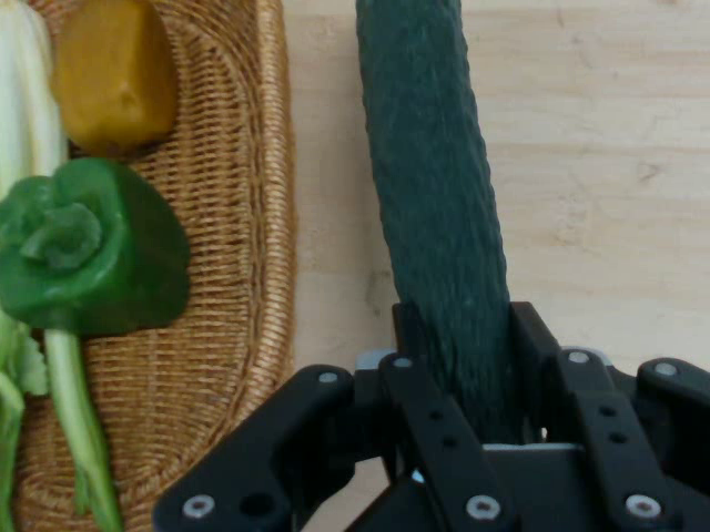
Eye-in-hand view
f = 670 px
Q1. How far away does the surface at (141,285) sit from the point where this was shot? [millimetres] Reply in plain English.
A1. It's roughly 287 mm from the lens.

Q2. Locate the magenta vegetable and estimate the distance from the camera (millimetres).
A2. I don't see any magenta vegetable in this image.

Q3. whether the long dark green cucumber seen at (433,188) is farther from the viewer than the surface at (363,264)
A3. no

